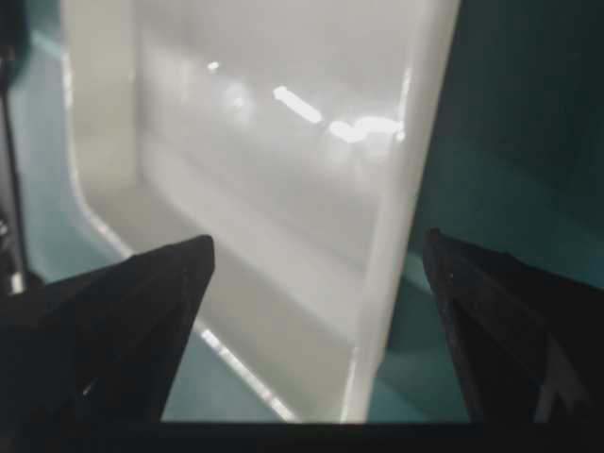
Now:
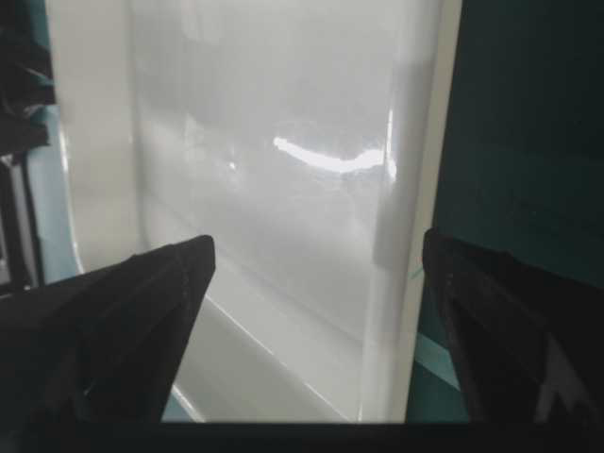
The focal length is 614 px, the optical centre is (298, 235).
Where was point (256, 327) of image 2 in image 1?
[254, 252]
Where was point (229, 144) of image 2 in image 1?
[237, 87]
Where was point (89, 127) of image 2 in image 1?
[91, 64]
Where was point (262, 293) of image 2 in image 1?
[263, 223]
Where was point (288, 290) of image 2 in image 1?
[288, 219]
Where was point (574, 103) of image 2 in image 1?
[548, 70]
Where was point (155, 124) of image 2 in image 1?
[158, 63]
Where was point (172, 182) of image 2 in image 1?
[174, 120]
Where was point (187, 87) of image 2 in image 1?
[195, 31]
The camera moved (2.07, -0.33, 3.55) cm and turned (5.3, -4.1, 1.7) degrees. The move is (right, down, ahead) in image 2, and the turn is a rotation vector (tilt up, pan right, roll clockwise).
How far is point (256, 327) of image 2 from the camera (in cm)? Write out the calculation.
In image 1: (254, 252)
Lens distortion: small
Corrected for the turn = (254, 252) rotated by (-5.3, 4.1, -1.7) degrees = (299, 310)
Disparity in x = 299 - 256 = 43 px
Pixels from centre = 299 - 298 = 1 px
Depth = (focal length · move right - pixels from centre · move ahead) / disparity = (614 · 2.07 - 1 · 3.55) / 43 = (1270.98 - 3.55) / 43 = 1267.43 / 43 = 29.5 cm
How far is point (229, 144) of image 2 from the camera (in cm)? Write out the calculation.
In image 1: (237, 87)
Lens distortion: small
Corrected for the turn = (237, 87) rotated by (-5.3, 4.1, -1.7) degrees = (278, 148)
Disparity in x = 278 - 229 = 49 px
Pixels from centre = 278 - 298 = -20 px
Depth = (focal length · move right - pixels from centre · move ahead) / disparity = (614 · 2.07 - (-20) · 3.55) / 49 = (1270.98 - (-71)) / 49 = 1341.98 / 49 = 27.4 cm
